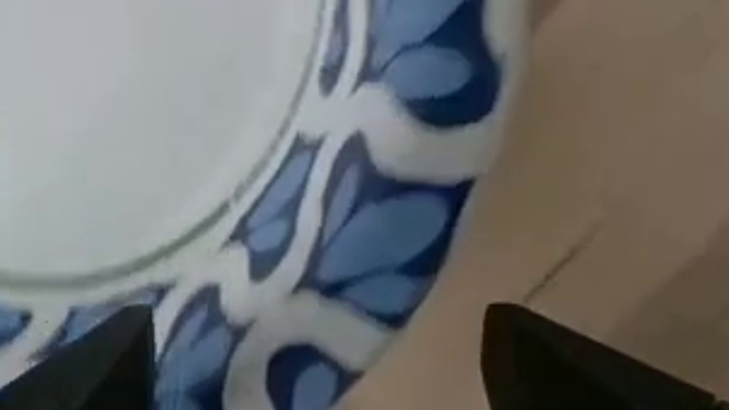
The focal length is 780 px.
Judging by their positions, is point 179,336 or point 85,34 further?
point 85,34

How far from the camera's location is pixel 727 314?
135 millimetres

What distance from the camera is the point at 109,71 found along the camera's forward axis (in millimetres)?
141

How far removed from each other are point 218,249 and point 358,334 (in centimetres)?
4.0

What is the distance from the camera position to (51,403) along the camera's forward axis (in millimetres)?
71

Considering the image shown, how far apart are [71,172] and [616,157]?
0.321 ft

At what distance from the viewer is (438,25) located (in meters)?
0.094

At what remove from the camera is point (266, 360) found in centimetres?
10.4

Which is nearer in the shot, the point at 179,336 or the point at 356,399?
the point at 179,336

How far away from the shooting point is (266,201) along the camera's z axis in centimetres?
12.7

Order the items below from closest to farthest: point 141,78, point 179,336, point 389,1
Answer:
point 389,1 → point 179,336 → point 141,78

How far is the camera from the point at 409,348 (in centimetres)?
14.4

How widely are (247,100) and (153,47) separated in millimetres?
20

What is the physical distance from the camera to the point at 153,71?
14.0 cm

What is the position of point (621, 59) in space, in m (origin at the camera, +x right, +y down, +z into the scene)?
(0.040, -0.023, 0.131)

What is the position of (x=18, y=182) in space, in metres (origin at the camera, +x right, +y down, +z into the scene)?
(-0.069, -0.005, 0.148)

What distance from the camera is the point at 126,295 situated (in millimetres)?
142

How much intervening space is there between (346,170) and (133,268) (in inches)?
2.41

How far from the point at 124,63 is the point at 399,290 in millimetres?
74

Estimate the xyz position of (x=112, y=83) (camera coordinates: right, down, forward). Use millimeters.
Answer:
(-47, -23, 142)

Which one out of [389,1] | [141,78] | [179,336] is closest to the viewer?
[389,1]

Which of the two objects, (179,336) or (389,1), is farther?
(179,336)

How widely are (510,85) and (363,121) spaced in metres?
0.019
